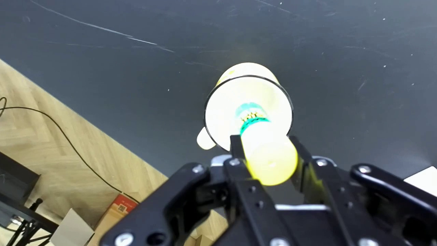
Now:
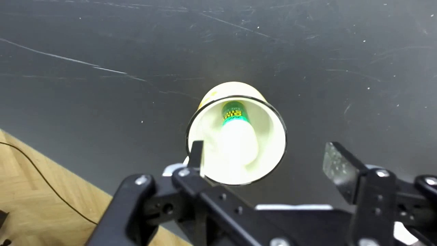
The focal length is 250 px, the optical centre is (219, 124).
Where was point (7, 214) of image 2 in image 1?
[39, 175]
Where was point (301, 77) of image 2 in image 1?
[319, 53]
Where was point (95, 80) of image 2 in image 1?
[128, 50]
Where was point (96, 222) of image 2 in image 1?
[119, 190]
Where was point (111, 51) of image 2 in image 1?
[144, 22]
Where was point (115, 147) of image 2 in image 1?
[144, 112]
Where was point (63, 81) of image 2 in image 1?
[100, 49]
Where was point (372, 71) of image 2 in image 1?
[390, 50]
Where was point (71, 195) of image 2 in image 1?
[95, 163]
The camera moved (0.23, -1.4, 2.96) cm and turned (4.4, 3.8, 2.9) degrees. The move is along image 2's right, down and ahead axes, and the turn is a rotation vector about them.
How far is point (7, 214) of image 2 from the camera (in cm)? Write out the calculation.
Match in image 1: (39, 175)
Lens distortion: small
With the camera's turn undone = (39, 175) rotated by (-4.4, -3.8, -2.9) degrees = (12, 209)
Disparity in x = 12 - 7 = 5 px, too small to triangulate
Depth: about 134.5 cm
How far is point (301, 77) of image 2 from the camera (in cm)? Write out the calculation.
Match in image 1: (319, 53)
Lens distortion: small
With the camera's turn undone = (319, 53) rotated by (-4.4, -3.8, -2.9) degrees = (296, 70)
Disparity in y = 70 - 77 = -7 px, too small to triangulate
Depth: about 29.7 cm
